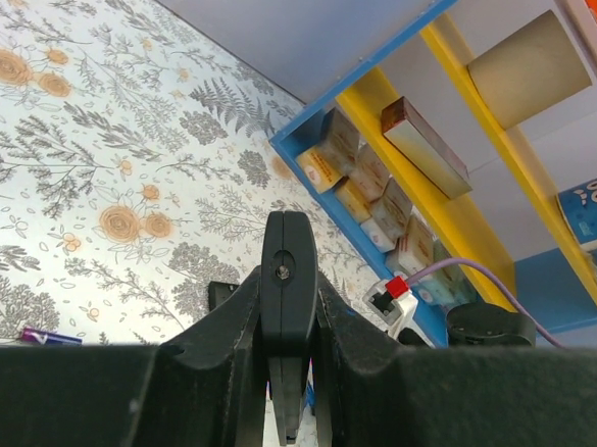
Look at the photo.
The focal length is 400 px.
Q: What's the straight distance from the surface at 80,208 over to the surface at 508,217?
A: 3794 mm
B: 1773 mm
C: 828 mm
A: C
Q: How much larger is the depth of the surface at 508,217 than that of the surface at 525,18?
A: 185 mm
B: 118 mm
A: A
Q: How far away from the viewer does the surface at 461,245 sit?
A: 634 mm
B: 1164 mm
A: A
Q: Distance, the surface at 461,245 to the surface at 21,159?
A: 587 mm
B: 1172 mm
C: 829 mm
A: A
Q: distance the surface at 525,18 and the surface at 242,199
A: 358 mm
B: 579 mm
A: B
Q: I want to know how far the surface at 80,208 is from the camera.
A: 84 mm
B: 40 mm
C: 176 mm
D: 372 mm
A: D
